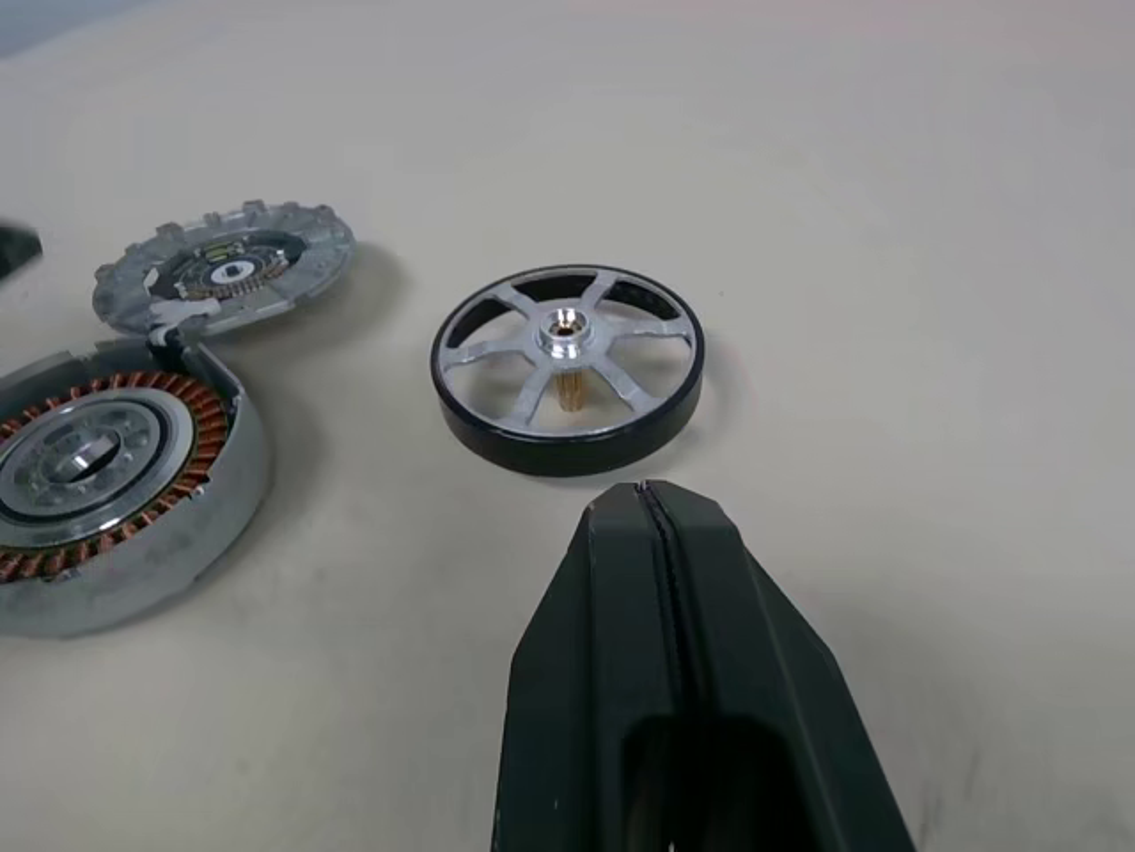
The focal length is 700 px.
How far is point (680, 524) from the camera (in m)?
0.077
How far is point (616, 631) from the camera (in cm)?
6.5
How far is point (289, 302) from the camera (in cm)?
23.9
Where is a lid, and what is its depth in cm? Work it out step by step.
Pixel: (219, 274)
Edges: (95, 305), (352, 235)
Apparent span = sqrt((352 - 95)^2 + (305 - 235)^2) = 266 px
True span: about 9.3 cm
Depth = focal length * true span / apparent span = 700 * 9.3 / 266 = 24.5 cm
